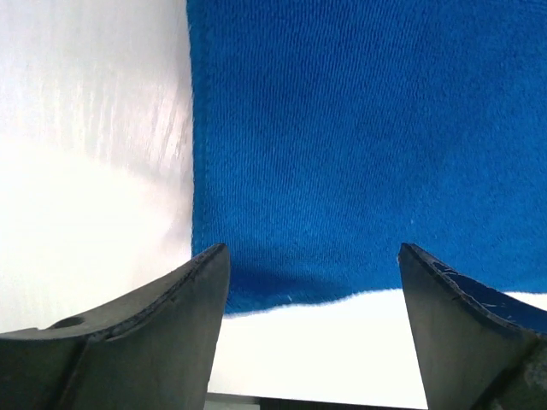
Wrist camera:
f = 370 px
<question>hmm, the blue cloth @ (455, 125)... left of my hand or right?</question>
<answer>right</answer>
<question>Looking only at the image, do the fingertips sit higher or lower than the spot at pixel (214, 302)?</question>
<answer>higher</answer>
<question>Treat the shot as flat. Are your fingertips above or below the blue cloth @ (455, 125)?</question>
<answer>below</answer>
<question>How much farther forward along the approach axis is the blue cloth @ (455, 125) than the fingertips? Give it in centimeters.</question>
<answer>approximately 3.8 cm</answer>
